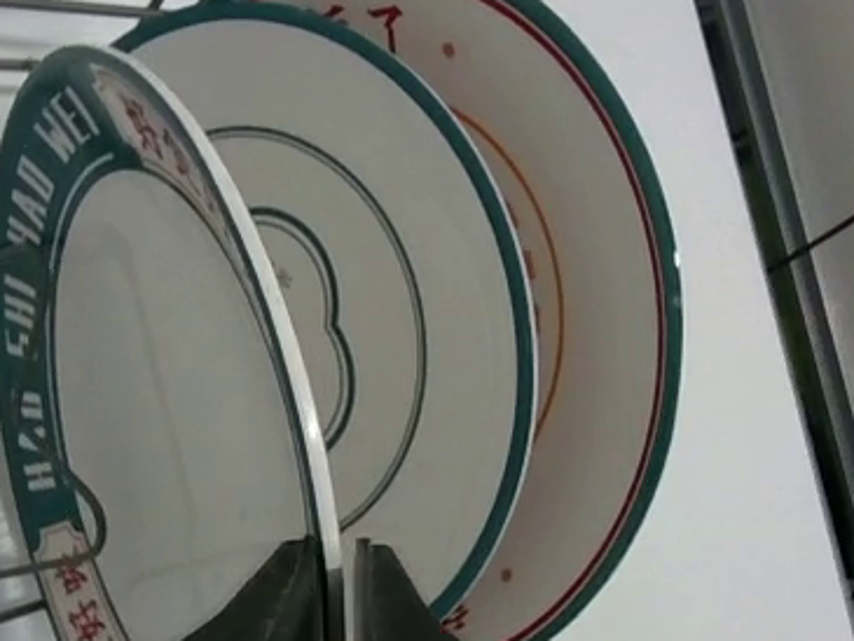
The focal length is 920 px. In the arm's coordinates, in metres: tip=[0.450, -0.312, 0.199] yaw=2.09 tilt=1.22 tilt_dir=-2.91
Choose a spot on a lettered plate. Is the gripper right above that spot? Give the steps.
Lettered plate: pixel (167, 424)
Going straight down, the gripper lands at: (144, 596)
Gap right in the picture ≈ -0.010 m (measured parallel to the ground, though from here the point appears right of the landing spot)
Gap up in the picture ≈ 0.032 m
Picture right, in the arm's axes = (cos(yaw), sin(yaw)) = (cos(2.09), sin(2.09)) = (-0.496, 0.868)
Picture up, in the arm's axes = (-sin(yaw), cos(yaw)) = (-0.868, -0.496)
Move = gap right · picture right + gap up · picture up = -0.010 · (-0.496, 0.868) + 0.032 · (-0.868, -0.496) = (-0.023, -0.025) m
Target = tip + move = (0.450, -0.312) + (-0.023, -0.025) = (0.427, -0.337) m
Distance to move = √((-0.023)² + (-0.025)²) = 0.034 m
Lined up (within 0.02 m)? 0.034 ≥ 0.02, so no
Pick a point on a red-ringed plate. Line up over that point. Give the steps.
Red-ringed plate: pixel (588, 331)
Going straight down, the gripper lands at: (144, 596)
Gap right in the picture ≈ 0.071 m
Gap up in the picture ≈ 0.057 m
Picture right, in the arm's axes = (cos(yaw), sin(yaw)) = (cos(2.09), sin(2.09)) = (-0.496, 0.868)
Picture up, in the arm's axes = (-sin(yaw), cos(yaw)) = (-0.868, -0.496)
Move = gap right · picture right + gap up · picture up = 0.071 · (-0.496, 0.868) + 0.057 · (-0.868, -0.496) = (-0.085, 0.033) m
Target = tip + move = (0.450, -0.312) + (-0.085, 0.033) = (0.365, -0.279) m
Distance to move = √((-0.085)² + 0.033²) = 0.091 m
Lined up before moving (within 0.02 m)? 0.091 ≥ 0.02, so no
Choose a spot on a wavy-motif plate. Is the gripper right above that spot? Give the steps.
Wavy-motif plate: pixel (412, 354)
Going straight down, the gripper lands at: (144, 596)
Gap right in the picture ≈ 0.048 m
Gap up in the picture ≈ 0.056 m
Picture right, in the arm's axes = (cos(yaw), sin(yaw)) = (cos(2.09), sin(2.09)) = (-0.496, 0.868)
Picture up, in the arm's axes = (-sin(yaw), cos(yaw)) = (-0.868, -0.496)
Move = gap right · picture right + gap up · picture up = 0.048 · (-0.496, 0.868) + 0.056 · (-0.868, -0.496) = (-0.072, 0.014) m
Target = tip + move = (0.450, -0.312) + (-0.072, 0.014) = (0.378, -0.298) m
Distance to move = √((-0.072)² + 0.014²) = 0.073 m
Lined up (within 0.02 m)? 0.073 ≥ 0.02, so no
